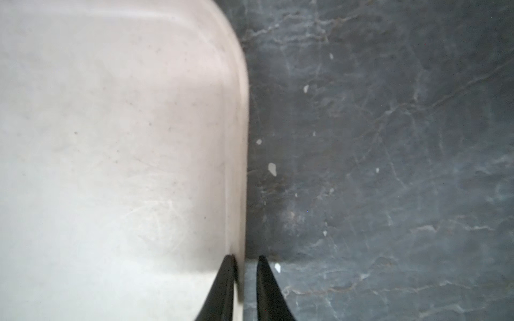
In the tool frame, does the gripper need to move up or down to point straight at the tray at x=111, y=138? up
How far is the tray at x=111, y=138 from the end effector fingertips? 8.7 centimeters
